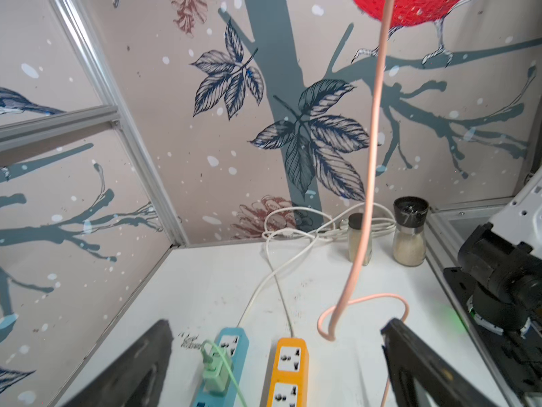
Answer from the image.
Which one is more in the foreground, the spot at (276, 320) or the spot at (319, 171)?

The spot at (276, 320).

I want to know how far the spot at (276, 320) is from the spot at (195, 314).

18.7 centimetres.

Find out if the spot at (70, 325) is farther than 100 centimetres from the camera

Nope.

Which is farther from the spot the photo was taken from, the spot at (17, 331) or the spot at (471, 308)?

The spot at (17, 331).

What is the distance between the camera and the spot at (195, 314)?

51.4 centimetres.

Where along the depth axis is the spot at (429, 64), counting from the camera?

46.4 centimetres.

Estimate the distance that separates the spot at (17, 331) and the spot at (70, 325).

8.7 centimetres.

Distance, the spot at (319, 171) to the spot at (471, 308)?

40.1 centimetres.

